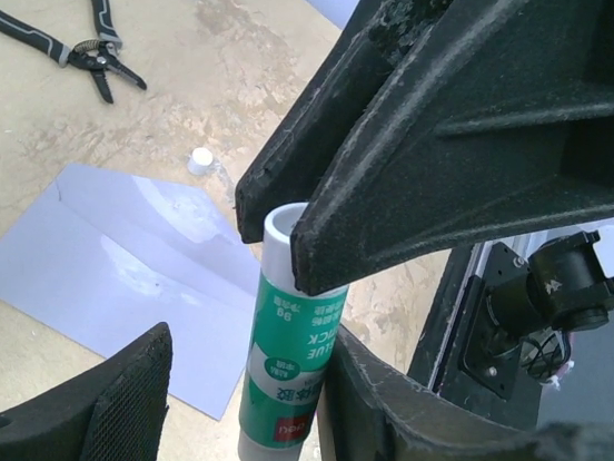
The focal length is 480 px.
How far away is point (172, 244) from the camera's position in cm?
41.7

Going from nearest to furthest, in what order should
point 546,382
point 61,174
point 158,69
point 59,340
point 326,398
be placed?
point 326,398
point 59,340
point 61,174
point 158,69
point 546,382

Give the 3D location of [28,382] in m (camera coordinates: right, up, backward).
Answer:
(-0.198, -0.108, -0.321)

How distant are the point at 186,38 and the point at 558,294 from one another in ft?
1.582

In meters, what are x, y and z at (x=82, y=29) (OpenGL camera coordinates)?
(-0.232, 0.207, -0.482)

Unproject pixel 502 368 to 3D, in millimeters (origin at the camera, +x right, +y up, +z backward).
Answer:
(214, -152, -535)

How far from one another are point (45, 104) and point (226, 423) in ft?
1.071

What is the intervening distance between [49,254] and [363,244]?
354mm

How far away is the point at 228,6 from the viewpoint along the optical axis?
609 mm

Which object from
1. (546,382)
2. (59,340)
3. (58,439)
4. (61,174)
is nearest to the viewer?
(58,439)

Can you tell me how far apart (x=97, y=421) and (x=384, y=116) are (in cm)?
6.9

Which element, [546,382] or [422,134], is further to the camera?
[546,382]

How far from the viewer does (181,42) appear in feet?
1.778

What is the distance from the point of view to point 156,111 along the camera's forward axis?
0.480 metres

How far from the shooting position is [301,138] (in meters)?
0.098

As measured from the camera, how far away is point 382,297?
51.4cm

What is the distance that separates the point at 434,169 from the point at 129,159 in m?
0.405

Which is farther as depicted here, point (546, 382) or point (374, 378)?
point (546, 382)

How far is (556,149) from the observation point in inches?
4.23

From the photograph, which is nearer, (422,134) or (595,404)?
(422,134)

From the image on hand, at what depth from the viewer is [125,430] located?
0.289 feet

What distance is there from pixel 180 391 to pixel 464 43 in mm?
351

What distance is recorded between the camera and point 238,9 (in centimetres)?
61.6
